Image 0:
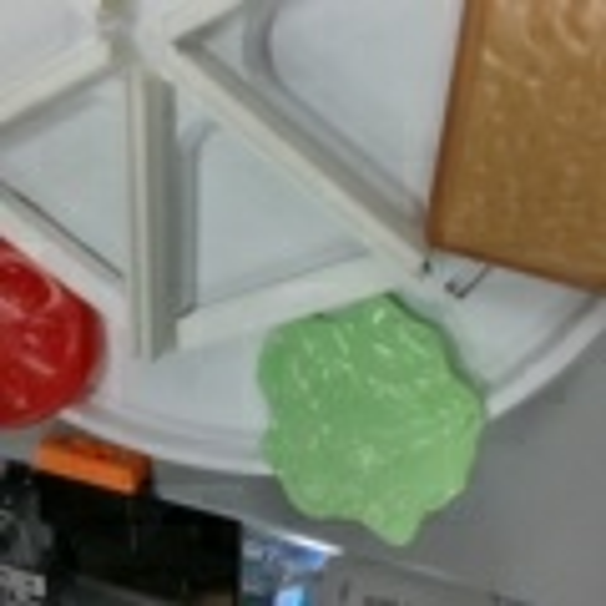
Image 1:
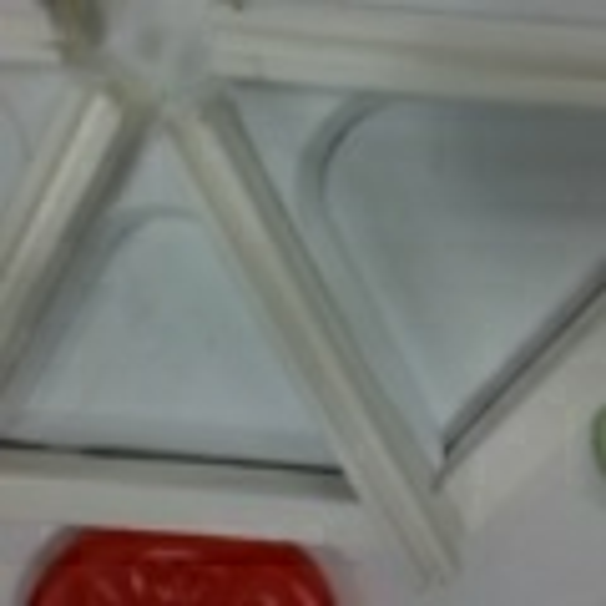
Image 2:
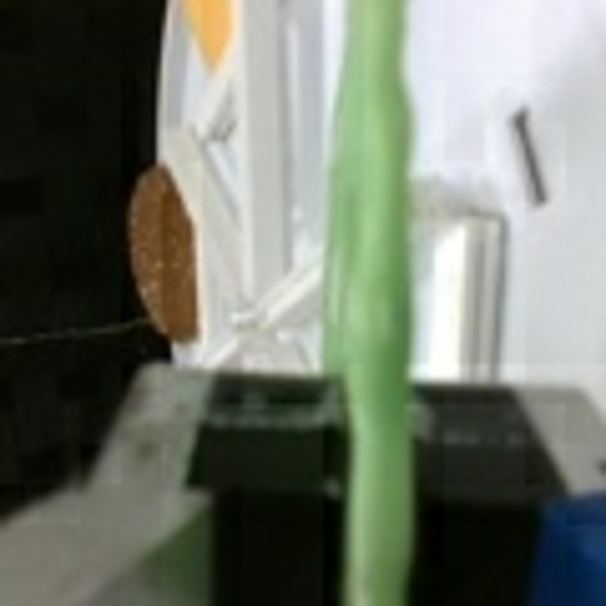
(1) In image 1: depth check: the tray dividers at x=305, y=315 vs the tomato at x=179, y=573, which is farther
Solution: Of the tray dividers at x=305, y=315 and the tomato at x=179, y=573, the camera is farther from the tomato.
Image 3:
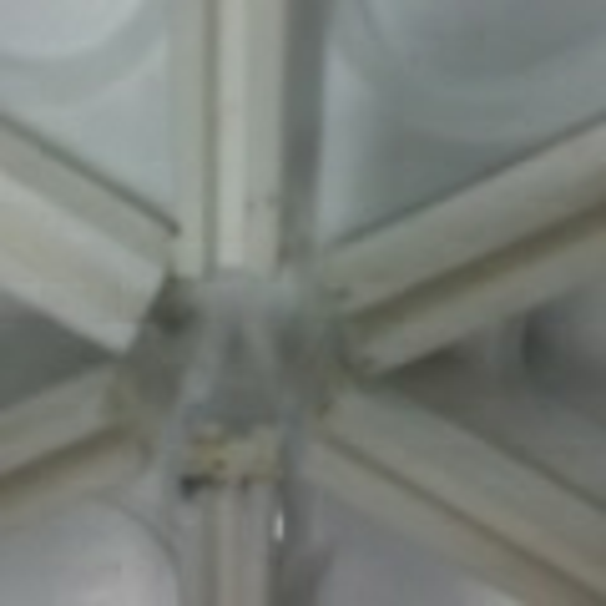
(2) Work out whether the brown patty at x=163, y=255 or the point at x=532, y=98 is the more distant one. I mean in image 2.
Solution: Between the brown patty at x=163, y=255 and the point at x=532, y=98, the greater distance from the camera belongs to the brown patty at x=163, y=255.
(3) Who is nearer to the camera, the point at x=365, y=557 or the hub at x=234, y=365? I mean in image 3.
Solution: Looking at the point at x=365, y=557 and the hub at x=234, y=365, the camera sits closer to the hub at x=234, y=365.
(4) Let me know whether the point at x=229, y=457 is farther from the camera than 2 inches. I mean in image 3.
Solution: Yes
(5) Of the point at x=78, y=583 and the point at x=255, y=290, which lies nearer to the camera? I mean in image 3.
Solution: For the point at x=78, y=583 versus the point at x=255, y=290, closer to the camera is the point at x=255, y=290.
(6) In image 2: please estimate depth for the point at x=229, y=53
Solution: The point at x=229, y=53 has a depth from the camera of 8.9 inches.
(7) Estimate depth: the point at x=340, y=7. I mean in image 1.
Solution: The point at x=340, y=7 is at a depth of 3.9 inches.
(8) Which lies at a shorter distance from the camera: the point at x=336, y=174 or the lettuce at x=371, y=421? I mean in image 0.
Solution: When the point at x=336, y=174 and the lettuce at x=371, y=421 are compared by distance to the camera, the closer is the point at x=336, y=174.
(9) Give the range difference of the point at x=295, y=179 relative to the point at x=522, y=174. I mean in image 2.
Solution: The depth gap between the point at x=522, y=174 and the farther point at x=295, y=179 is 2.8 inches.
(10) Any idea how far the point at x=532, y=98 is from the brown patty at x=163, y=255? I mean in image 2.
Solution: The segment joining the point at x=532, y=98 and the brown patty at x=163, y=255 has a length of 8.9 inches.
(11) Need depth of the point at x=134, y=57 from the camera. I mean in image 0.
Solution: The z-distance from the camera to the point at x=134, y=57 is 7.6 inches.
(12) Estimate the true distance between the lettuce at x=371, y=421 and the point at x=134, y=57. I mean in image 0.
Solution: The 3D distance between the lettuce at x=371, y=421 and the point at x=134, y=57 comes to 4.6 inches.
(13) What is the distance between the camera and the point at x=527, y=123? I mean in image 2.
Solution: The camera is separated from the point at x=527, y=123 by 5.0 inches.
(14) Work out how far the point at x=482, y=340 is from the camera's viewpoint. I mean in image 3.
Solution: Relative to the camera, the point at x=482, y=340 sits at a depth of 3.0 inches.
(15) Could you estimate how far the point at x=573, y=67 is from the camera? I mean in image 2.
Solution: Relative to the camera, the point at x=573, y=67 sits at a depth of 4.6 inches.
